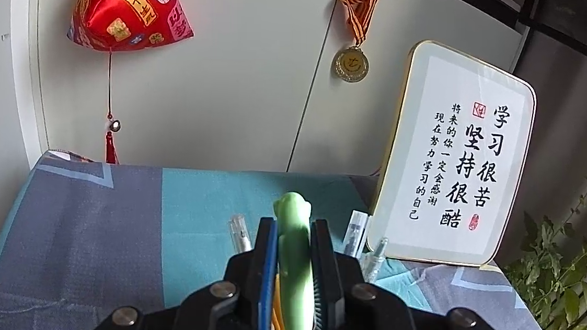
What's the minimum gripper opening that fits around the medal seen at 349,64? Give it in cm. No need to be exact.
6 cm.
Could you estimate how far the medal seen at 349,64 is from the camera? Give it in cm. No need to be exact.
57 cm.
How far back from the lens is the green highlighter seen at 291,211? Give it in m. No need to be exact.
0.13 m.
